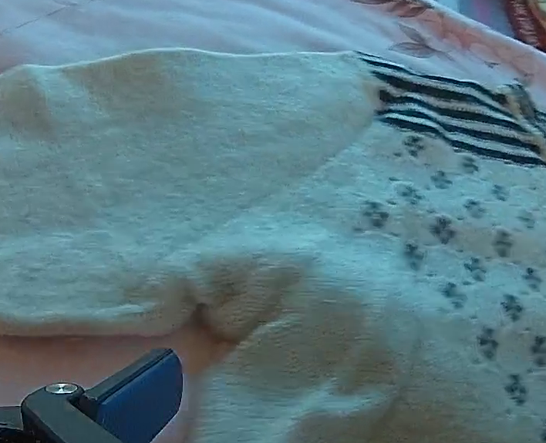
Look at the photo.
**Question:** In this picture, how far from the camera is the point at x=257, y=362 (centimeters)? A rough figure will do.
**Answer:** 18 centimeters

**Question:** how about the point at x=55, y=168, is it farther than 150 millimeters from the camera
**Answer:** yes

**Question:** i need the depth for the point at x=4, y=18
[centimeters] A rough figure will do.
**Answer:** 27 centimeters

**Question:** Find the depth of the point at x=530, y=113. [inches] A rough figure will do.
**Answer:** 14 inches

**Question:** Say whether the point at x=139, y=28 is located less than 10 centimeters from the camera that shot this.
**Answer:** no

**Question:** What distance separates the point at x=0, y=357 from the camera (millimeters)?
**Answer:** 160 millimeters

